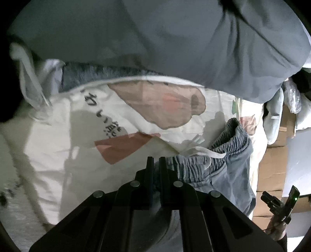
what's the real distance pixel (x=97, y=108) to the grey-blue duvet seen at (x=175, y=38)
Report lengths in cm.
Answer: roughly 13.6 centimetres
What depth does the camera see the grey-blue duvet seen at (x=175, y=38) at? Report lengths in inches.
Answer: Its depth is about 4.6 inches.
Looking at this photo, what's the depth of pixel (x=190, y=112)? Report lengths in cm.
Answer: It's roughly 23.4 centimetres from the lens.
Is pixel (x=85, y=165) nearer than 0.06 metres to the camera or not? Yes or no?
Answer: no
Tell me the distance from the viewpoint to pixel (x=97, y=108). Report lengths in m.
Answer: 0.143 metres.
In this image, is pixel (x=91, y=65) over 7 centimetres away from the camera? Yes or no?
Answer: yes
